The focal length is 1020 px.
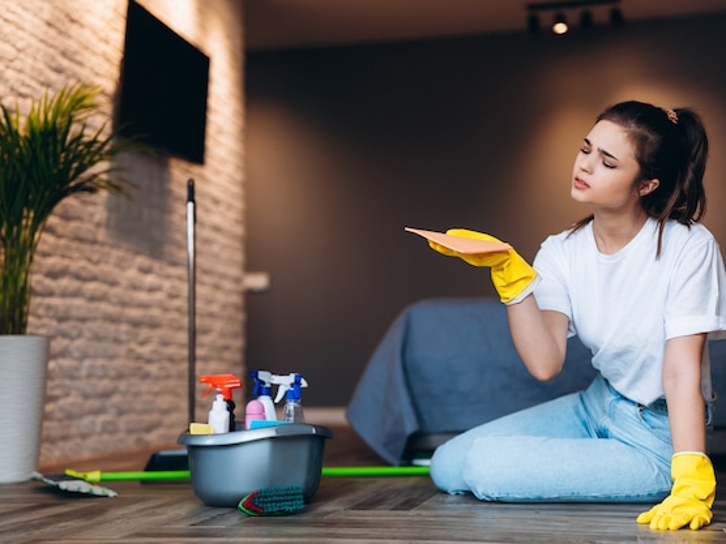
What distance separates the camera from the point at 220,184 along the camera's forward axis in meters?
5.45

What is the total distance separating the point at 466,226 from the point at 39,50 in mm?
3227

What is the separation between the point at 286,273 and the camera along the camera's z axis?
6.51 metres

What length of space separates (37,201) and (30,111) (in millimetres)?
478

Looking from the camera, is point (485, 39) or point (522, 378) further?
point (485, 39)

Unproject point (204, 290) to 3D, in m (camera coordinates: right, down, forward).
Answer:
(-0.82, 0.09, 5.25)

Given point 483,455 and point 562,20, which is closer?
point 483,455

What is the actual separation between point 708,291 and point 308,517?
935 mm

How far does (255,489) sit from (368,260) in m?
4.30

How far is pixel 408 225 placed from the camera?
646cm

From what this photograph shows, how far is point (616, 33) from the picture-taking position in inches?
244

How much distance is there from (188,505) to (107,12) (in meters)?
2.57

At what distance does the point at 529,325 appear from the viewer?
2089 millimetres

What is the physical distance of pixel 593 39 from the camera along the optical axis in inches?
245

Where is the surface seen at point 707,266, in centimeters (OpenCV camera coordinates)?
(70, -1, 206)

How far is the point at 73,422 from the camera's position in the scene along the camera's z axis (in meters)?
3.80

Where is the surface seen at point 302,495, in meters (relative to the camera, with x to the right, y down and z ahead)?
(-0.13, 0.48, 2.18)

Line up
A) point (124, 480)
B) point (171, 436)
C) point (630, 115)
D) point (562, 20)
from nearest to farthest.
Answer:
1. point (630, 115)
2. point (124, 480)
3. point (171, 436)
4. point (562, 20)

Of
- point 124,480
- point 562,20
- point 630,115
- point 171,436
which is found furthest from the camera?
point 562,20

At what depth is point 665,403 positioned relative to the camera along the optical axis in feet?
7.15

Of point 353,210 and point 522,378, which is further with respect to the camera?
point 353,210

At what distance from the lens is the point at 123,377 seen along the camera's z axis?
14.0ft

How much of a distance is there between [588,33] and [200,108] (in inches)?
104
